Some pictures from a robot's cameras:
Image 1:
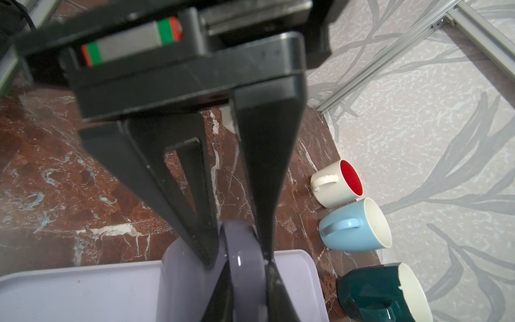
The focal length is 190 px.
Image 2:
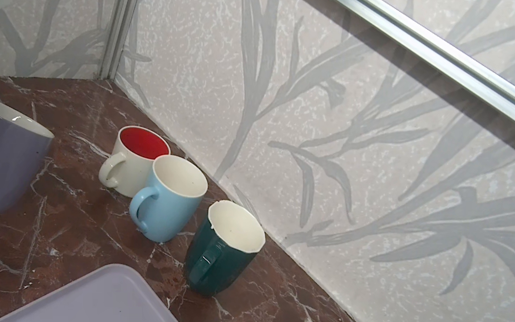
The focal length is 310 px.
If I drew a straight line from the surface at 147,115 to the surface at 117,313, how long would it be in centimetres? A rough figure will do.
48
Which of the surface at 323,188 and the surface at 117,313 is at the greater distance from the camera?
surface at 323,188
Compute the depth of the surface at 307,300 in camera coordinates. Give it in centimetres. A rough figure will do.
54
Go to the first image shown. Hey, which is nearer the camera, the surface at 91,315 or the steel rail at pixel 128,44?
steel rail at pixel 128,44
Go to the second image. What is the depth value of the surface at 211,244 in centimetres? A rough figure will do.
37
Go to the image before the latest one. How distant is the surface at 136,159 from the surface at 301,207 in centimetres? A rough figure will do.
37
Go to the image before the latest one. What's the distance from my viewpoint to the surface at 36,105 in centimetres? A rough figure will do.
18
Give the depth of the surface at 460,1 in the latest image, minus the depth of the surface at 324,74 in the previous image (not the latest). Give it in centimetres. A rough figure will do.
-15
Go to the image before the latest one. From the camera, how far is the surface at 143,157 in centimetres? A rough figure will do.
6
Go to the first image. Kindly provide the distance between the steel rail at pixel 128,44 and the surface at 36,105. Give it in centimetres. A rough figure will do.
24
